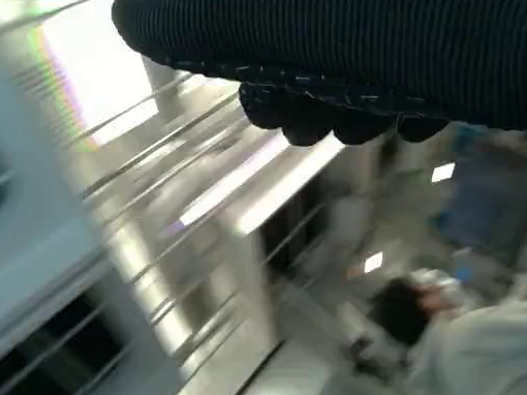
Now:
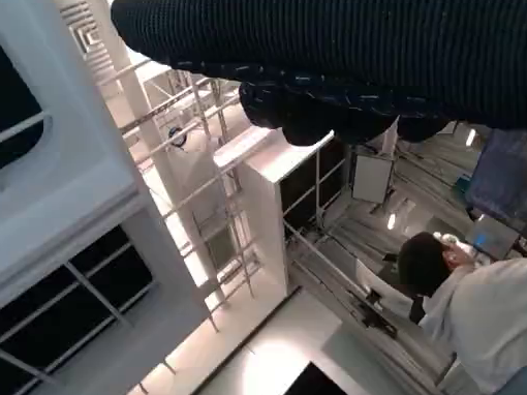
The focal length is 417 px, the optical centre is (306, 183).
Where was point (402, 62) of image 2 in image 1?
on the gripper
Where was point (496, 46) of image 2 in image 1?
on the gripper
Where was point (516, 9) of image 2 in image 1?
on the gripper
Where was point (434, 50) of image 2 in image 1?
on the gripper
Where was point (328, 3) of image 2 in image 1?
on the gripper
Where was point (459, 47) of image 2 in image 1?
on the gripper
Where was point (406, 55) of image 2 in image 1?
on the gripper
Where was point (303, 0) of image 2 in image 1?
on the gripper
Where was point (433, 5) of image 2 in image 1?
on the gripper
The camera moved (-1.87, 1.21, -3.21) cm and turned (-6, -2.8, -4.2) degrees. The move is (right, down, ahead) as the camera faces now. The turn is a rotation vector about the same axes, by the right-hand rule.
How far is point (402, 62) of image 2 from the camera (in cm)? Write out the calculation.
Match in image 1: it moves with the camera, so can't triangulate
Depth ~ 6.6 cm
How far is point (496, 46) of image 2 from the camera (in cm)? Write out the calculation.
Match in image 1: it moves with the camera, so can't triangulate
Depth ~ 5.8 cm
